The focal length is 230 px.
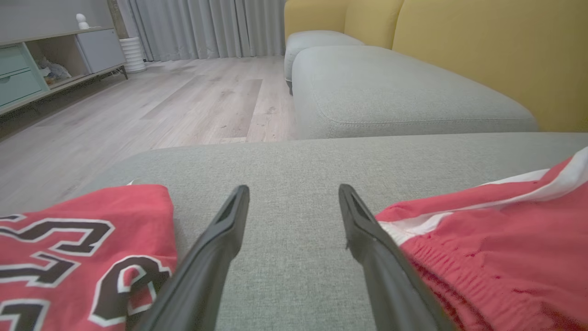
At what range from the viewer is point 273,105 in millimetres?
1555

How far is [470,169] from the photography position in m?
0.255

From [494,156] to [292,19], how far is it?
2826 mm

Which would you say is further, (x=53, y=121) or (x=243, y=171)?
(x=53, y=121)

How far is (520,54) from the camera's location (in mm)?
595

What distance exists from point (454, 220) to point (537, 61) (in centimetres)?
75.0

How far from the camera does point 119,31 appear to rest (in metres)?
2.415

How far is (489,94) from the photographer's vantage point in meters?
0.564

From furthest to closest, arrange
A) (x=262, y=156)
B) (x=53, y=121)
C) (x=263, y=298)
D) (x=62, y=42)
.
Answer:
(x=62, y=42) → (x=53, y=121) → (x=262, y=156) → (x=263, y=298)

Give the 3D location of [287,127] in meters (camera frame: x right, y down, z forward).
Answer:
(-0.038, -0.272, 1.274)

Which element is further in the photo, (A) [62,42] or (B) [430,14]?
(A) [62,42]

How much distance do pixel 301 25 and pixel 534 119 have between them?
8.386 feet

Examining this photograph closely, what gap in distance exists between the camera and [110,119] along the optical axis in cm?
146.2

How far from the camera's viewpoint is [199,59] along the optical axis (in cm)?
321.4

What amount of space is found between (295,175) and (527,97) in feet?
2.440

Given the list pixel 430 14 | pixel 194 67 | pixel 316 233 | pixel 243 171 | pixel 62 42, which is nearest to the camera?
pixel 316 233

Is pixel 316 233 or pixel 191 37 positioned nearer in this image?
pixel 316 233

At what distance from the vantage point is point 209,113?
1.469 meters

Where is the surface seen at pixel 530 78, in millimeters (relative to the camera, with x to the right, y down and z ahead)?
(641, -262, 571)

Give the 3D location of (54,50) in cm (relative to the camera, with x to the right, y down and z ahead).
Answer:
(-202.7, -105.5, 176.1)

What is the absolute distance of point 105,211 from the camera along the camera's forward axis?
15.0 centimetres

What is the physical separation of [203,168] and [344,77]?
0.567 metres

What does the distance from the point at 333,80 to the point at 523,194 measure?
0.612 metres
